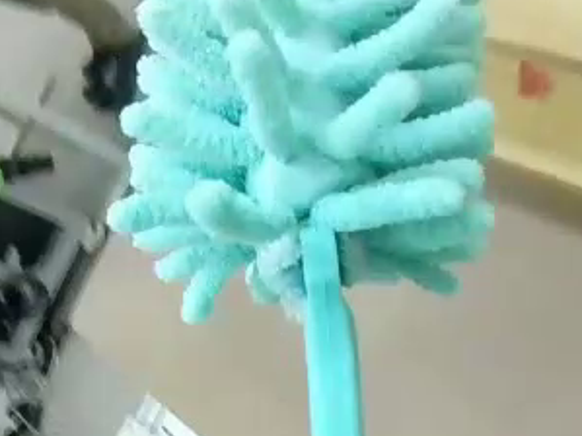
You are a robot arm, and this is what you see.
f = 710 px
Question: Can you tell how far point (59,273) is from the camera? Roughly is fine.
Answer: I'd estimate 8 feet.

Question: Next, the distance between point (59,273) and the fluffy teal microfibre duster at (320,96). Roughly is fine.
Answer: Around 8 feet.

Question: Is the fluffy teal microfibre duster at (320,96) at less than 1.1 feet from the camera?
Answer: yes

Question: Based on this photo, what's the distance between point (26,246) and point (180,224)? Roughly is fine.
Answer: Just about 8 feet.

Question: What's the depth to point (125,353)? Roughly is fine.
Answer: Roughly 3 feet.

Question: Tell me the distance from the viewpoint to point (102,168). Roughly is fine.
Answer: The camera is 9 feet from point (102,168).

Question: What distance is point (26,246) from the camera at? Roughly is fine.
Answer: 8 feet or so.

